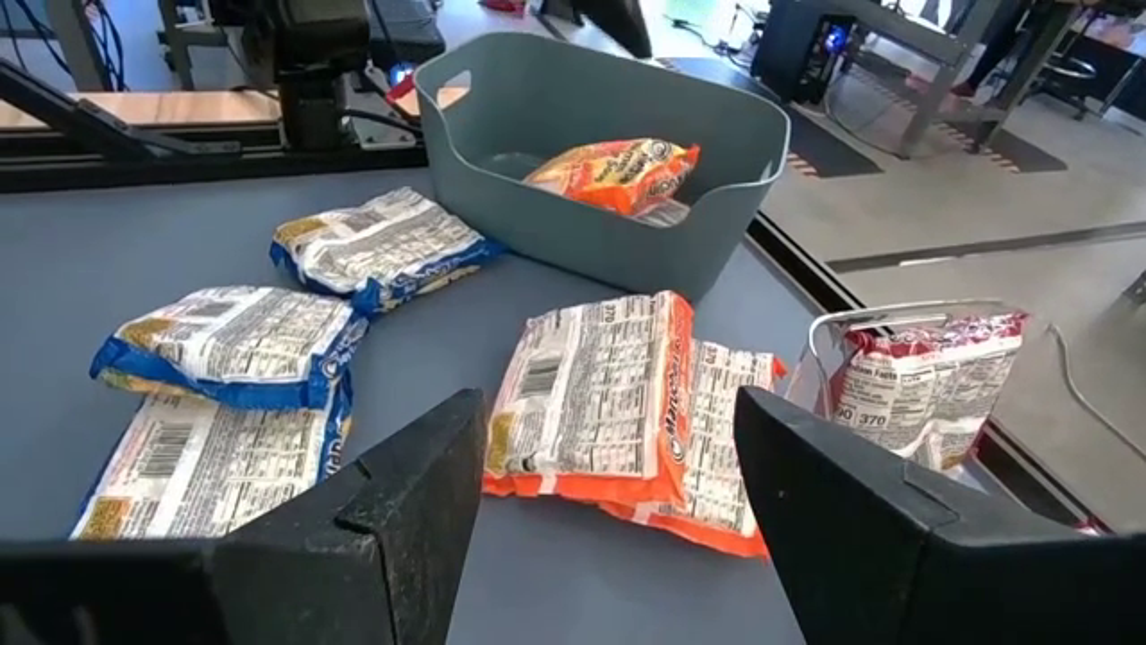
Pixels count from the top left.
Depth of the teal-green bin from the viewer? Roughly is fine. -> 55 centimeters
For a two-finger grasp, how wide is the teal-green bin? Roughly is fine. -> 24 centimeters
